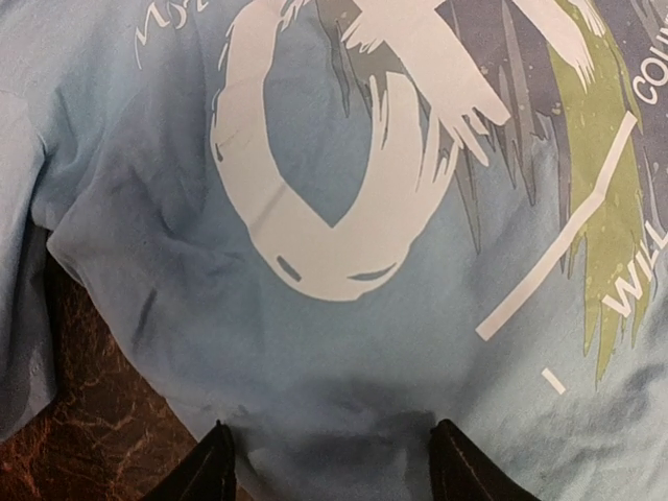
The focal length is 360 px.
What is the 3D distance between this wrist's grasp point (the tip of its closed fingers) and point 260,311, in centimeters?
4.3

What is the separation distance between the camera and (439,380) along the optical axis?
91 mm

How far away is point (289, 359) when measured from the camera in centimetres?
9.4

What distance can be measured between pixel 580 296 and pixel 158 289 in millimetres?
127

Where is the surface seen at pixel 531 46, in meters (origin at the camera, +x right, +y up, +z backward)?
(0.067, 0.067, -0.090)

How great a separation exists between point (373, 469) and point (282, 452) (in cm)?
2.6

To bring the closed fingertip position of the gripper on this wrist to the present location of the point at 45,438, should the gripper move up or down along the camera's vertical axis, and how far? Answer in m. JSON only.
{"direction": "down", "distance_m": 0.033}

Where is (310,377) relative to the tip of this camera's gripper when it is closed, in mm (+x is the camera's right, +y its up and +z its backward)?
(-6, 20, 0)

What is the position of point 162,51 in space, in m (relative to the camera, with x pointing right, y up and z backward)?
(-0.057, 0.070, -0.103)

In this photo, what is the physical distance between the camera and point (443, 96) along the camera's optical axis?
9.6 centimetres

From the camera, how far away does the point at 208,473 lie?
0.066m

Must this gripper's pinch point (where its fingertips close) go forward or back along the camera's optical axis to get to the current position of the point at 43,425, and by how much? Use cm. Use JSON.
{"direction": "forward", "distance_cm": 2.3}

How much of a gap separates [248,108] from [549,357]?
0.117 meters

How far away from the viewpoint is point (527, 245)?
90mm

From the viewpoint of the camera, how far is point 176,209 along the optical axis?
102mm

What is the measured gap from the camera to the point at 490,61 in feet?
0.304

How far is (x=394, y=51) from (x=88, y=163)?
0.361 feet

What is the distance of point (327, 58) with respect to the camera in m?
0.099

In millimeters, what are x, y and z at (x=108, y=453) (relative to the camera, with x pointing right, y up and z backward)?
(-88, -82, -111)

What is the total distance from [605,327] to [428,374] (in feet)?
0.191

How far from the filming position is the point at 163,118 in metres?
0.102

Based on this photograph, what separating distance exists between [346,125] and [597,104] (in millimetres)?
85
